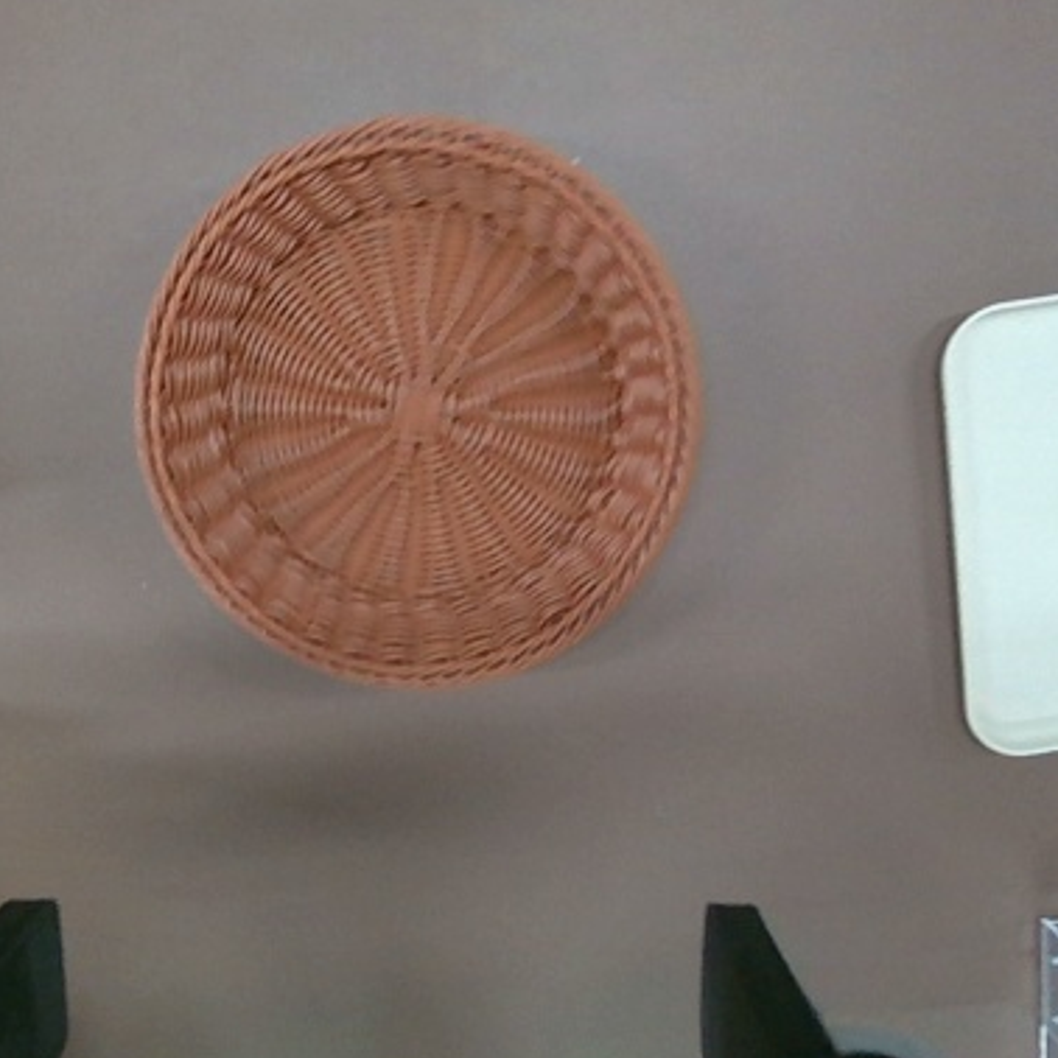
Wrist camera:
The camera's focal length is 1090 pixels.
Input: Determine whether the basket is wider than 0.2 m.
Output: Yes
